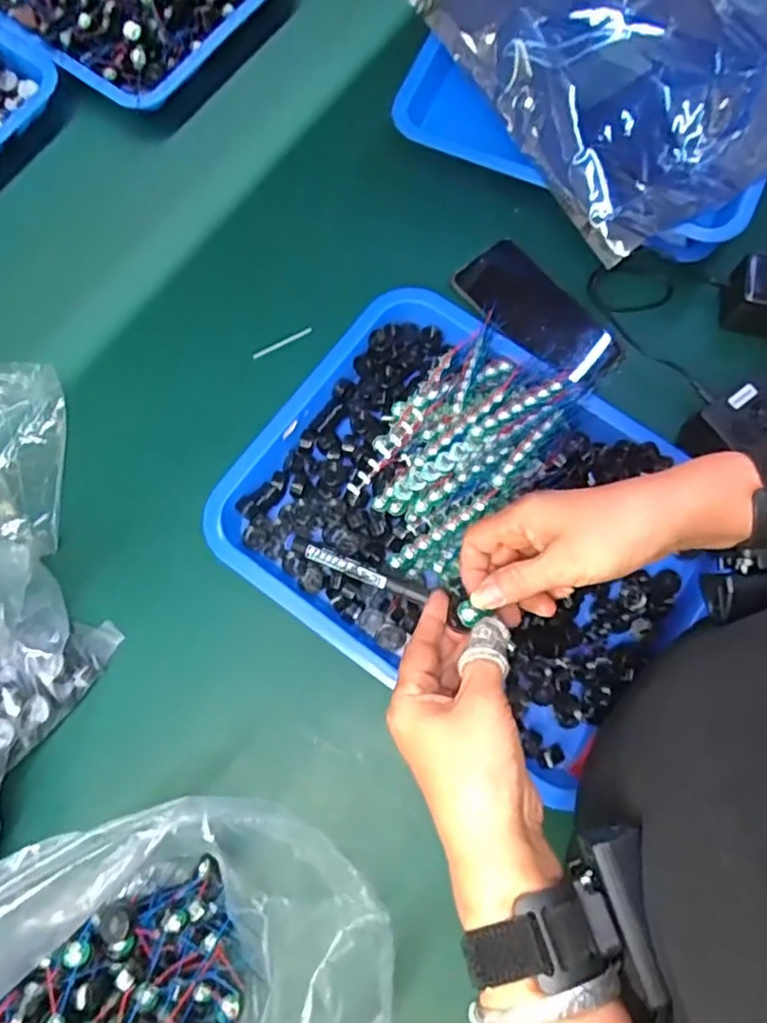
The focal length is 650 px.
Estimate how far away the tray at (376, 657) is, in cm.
53.3
